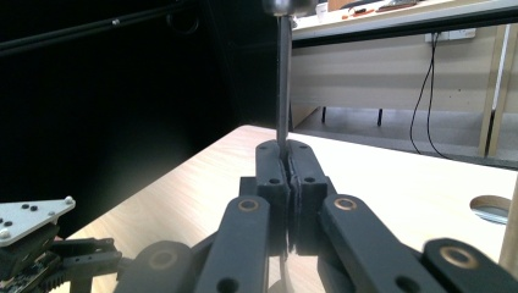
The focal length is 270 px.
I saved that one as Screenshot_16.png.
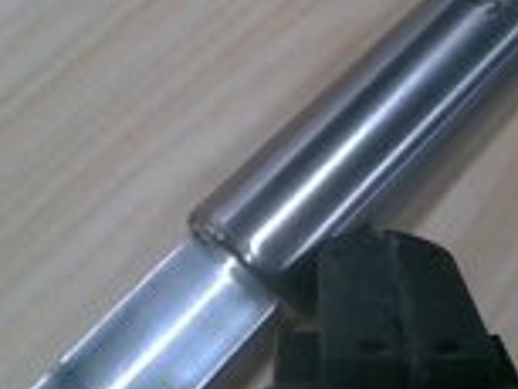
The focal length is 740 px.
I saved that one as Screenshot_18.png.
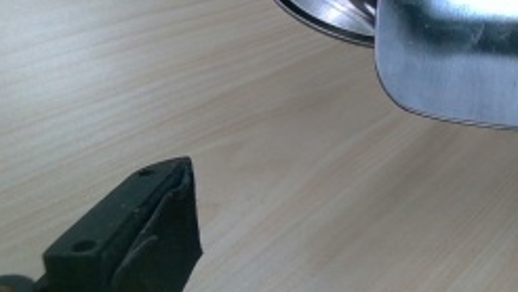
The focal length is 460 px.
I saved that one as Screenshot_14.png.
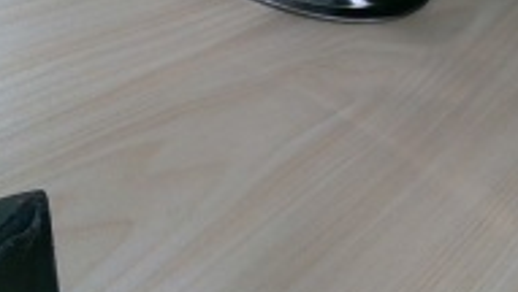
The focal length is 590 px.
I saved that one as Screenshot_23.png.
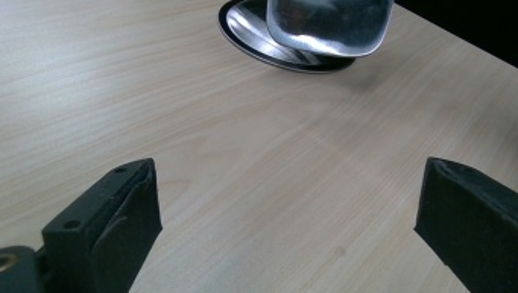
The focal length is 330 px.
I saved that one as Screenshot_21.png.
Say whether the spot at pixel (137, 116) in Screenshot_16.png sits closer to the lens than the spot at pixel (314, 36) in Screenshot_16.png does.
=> No
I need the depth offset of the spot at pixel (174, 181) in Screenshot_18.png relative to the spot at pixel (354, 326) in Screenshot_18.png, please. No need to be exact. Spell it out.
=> Forty-four millimetres
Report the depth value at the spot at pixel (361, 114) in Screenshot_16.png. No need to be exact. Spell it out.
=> Two thousand forty-one millimetres
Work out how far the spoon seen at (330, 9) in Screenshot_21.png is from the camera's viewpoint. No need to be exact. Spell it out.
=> Two hundred fifty-eight millimetres
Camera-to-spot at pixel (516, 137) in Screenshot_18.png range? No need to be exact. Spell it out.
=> One hundred twenty-nine millimetres
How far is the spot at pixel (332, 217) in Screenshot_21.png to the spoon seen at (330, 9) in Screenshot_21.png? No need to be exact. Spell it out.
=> One hundred sixty-two millimetres
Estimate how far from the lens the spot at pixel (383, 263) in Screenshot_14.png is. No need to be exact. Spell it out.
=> One hundred eighty-three millimetres
